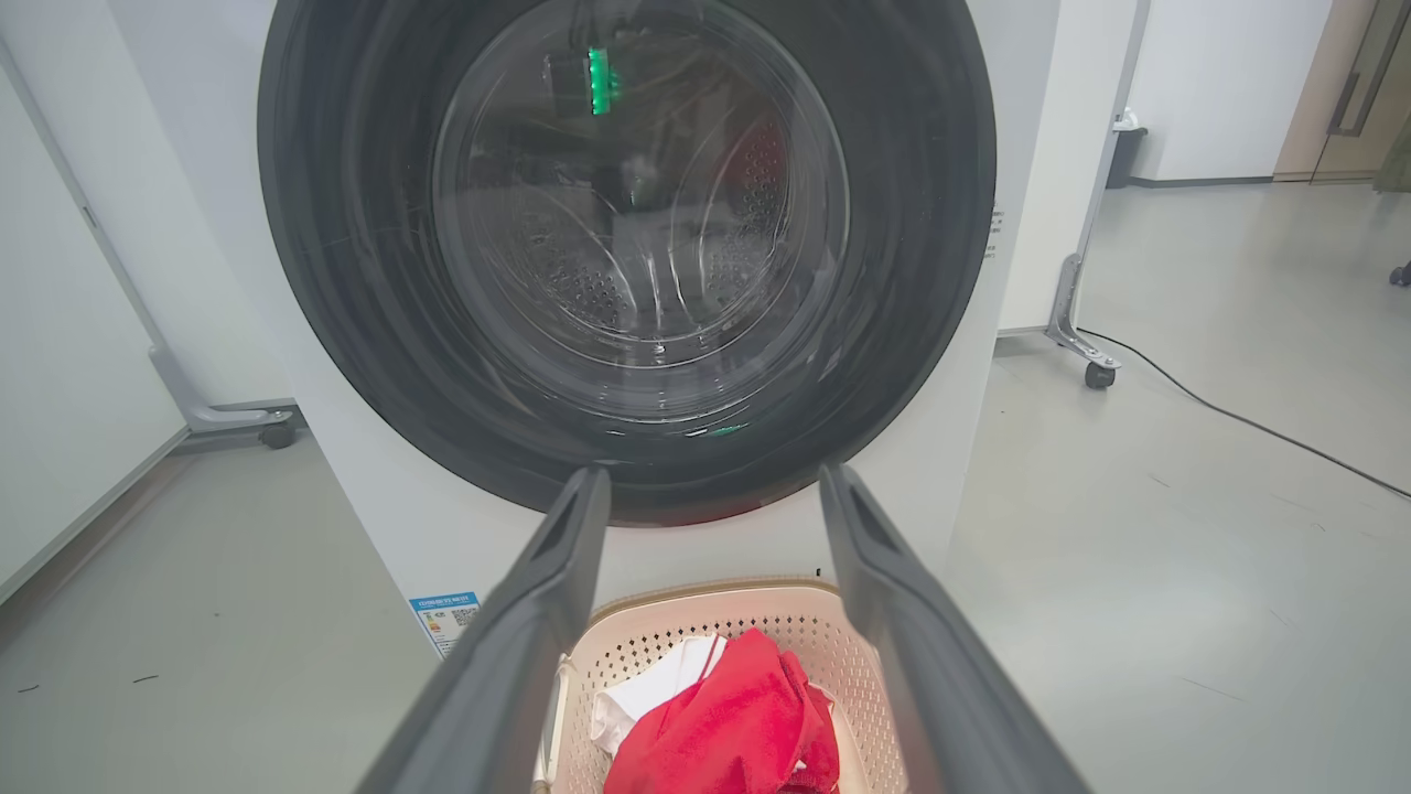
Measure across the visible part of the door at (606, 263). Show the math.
True size ~ 45.1 cm
Edge pixels: (281, 263), (979, 263)
Size in pixels = 979 - 281 = 698 px
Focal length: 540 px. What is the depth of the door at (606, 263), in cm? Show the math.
Depth = focal length * true size / size in pixels = 540 * 45.1 / 698 = 34.9 cm
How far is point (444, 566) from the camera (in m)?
0.49
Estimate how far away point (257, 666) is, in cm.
59.9
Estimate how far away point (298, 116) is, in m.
0.29
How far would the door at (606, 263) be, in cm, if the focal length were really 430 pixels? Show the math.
Depth = focal length * true size / size in pixels = 430 * 45.1 / 698 = 27.8 cm
